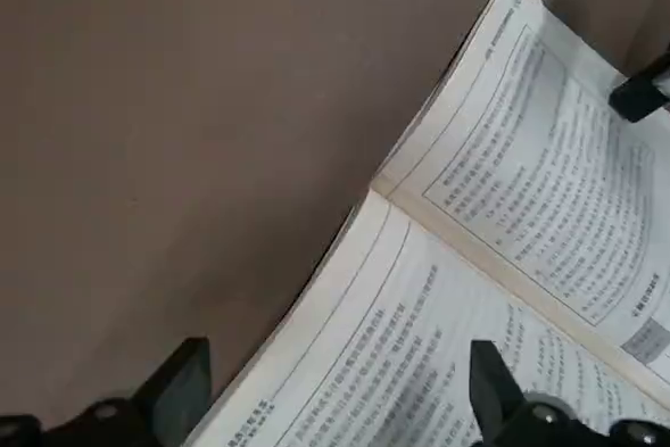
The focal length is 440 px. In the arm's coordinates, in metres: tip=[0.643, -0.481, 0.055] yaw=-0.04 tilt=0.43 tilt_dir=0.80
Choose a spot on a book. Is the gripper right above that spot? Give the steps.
Book: at (529, 222)
Spot straight below the gripper: (334, 341)
Error right in the picture: about 0.101 m
Error up in the picture: about 0.052 m
Picture right, in the arm's axes = (cos(yaw), sin(yaw)) = (cos(-0.04), sin(-0.04)) = (0.999, -0.040)
Picture up, in the arm's axes = (-sin(yaw), cos(yaw)) = (0.040, 0.999)
Move = error right * picture right + error up * picture up = 0.101 * (0.999, -0.040) + 0.052 * (0.040, 0.999) = (0.103, 0.048) m
New position = tip + move = (0.643, -0.481) + (0.103, 0.048) = (0.746, -0.433) m
Distance to move = sqrt(0.103^2 + 0.048^2) = 0.114 m
Lined up (within 0.02 m)? 0.114 >= 0.02, so no
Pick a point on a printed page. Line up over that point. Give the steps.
Printed page: at (595, 213)
Spot straight below the gripper: (334, 341)
Error right in the picture: about 0.140 m
Error up in the picture: about 0.059 m
Picture right, in the arm's axes = (cos(yaw), sin(yaw)) = (cos(-0.04), sin(-0.04)) = (0.999, -0.040)
Picture up, in the arm's axes = (-sin(yaw), cos(yaw)) = (0.040, 0.999)
Move = error right * picture right + error up * picture up = 0.140 * (0.999, -0.040) + 0.059 * (0.040, 0.999) = (0.142, 0.053) m
New position = tip + move = (0.643, -0.481) + (0.142, 0.053) = (0.785, -0.428) m
Distance to move = sqrt(0.142^2 + 0.053^2) = 0.152 m
Lined up already (within 0.02 m)? 0.152 >= 0.02, so no
